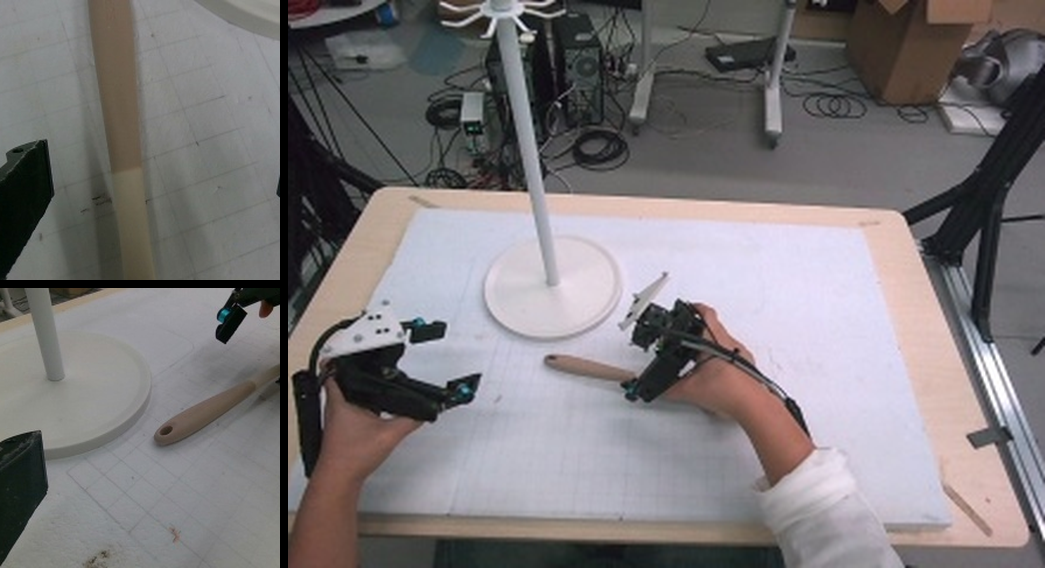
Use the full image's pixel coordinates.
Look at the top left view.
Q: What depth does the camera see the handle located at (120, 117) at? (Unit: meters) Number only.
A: 0.118
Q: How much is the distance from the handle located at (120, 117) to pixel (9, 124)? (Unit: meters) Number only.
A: 0.059
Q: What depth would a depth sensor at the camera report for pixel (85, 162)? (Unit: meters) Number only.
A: 0.126
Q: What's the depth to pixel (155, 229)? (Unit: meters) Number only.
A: 0.120
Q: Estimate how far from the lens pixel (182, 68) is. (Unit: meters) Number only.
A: 0.140
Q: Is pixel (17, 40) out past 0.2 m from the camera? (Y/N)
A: N
